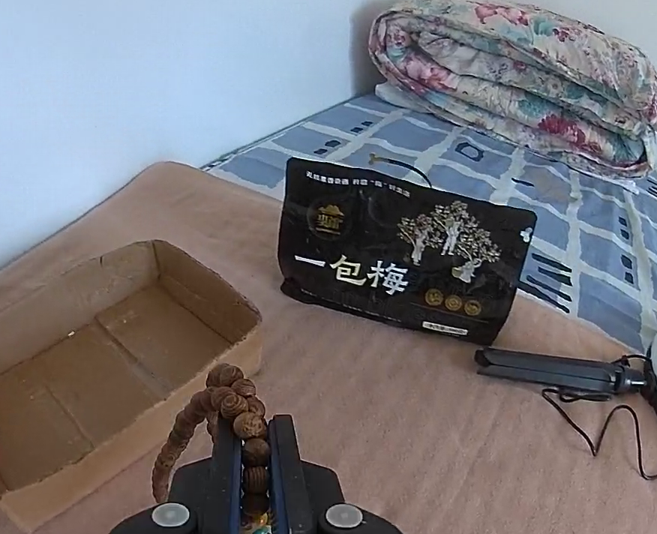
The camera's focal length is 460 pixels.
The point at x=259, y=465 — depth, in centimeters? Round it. 10 centimeters.
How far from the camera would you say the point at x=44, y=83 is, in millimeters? 450 millimeters.
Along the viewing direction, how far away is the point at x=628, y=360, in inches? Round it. 17 inches.
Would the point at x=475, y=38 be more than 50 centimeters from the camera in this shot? Yes.
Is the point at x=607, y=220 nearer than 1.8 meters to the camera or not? Yes.
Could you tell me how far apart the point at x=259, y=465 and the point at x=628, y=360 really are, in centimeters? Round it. 50 centimeters.
